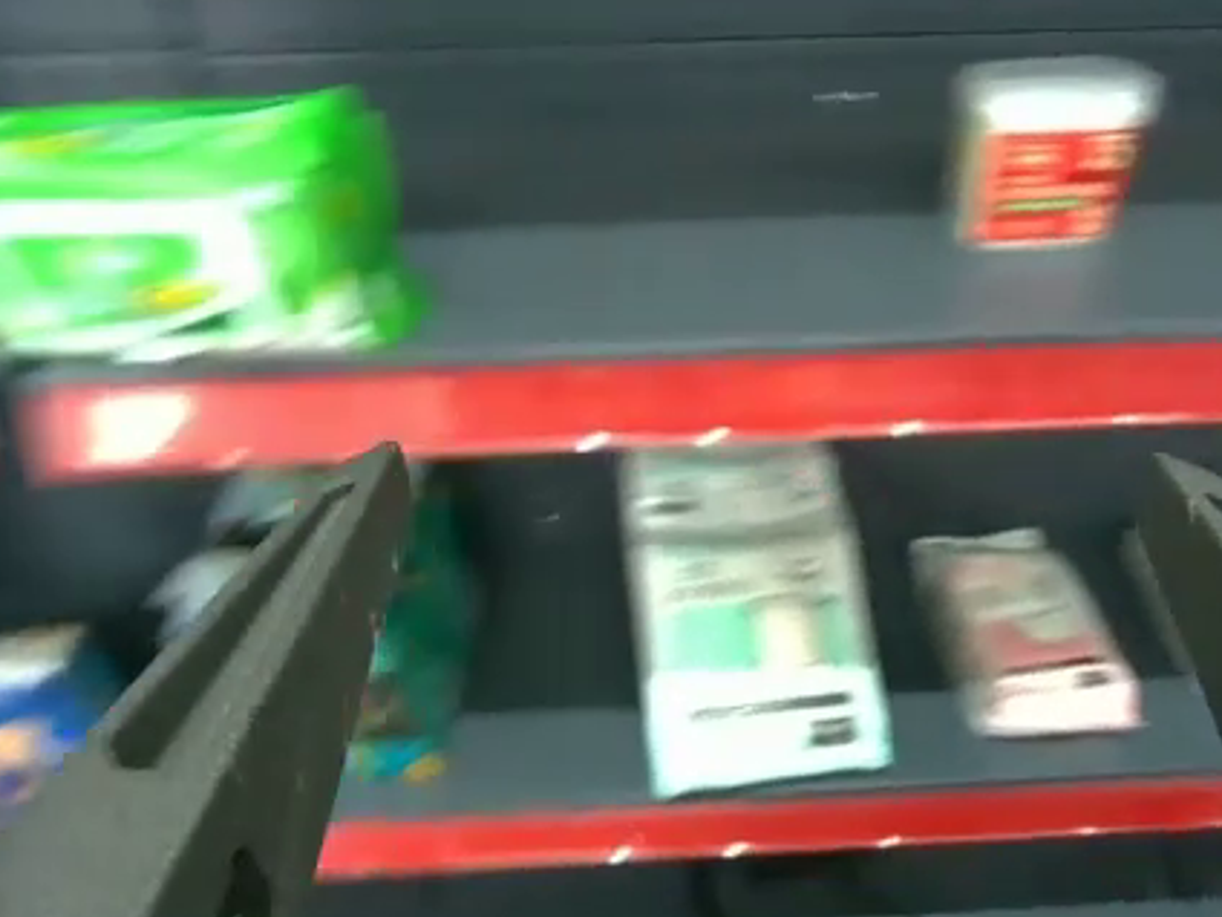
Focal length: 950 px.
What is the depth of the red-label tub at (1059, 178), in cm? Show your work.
Actual span ≈ 8.9 cm
Edges: (1059, 59), (1059, 246)
Span in the image = 246 − 59 = 187 px
Distance = focal length × actual span / span in the image = 950 × 8.9 / 187 = 45.2 cm
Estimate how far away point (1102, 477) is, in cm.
91.1
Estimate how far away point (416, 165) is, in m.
0.61
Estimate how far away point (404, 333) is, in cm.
43.9
